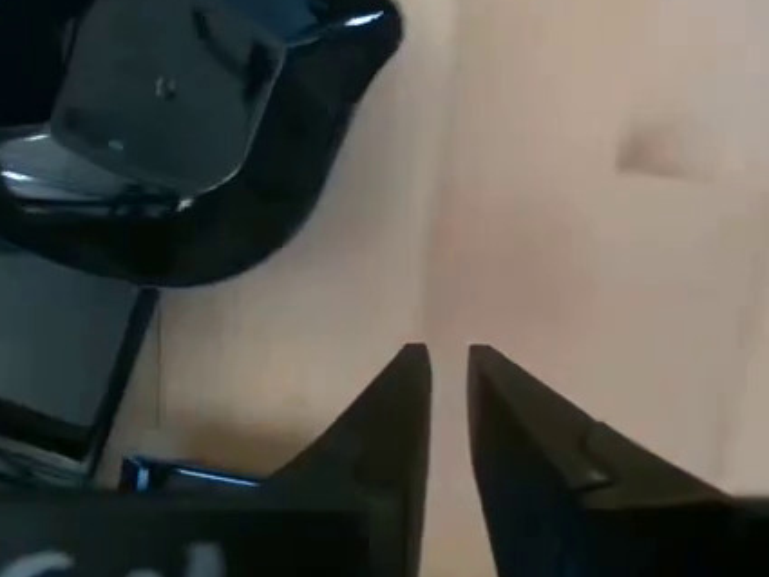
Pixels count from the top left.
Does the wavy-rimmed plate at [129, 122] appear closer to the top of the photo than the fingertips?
yes
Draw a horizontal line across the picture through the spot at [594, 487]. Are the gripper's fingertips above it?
yes
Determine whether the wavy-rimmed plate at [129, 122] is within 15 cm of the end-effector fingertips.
yes
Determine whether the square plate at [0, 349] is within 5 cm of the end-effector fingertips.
no
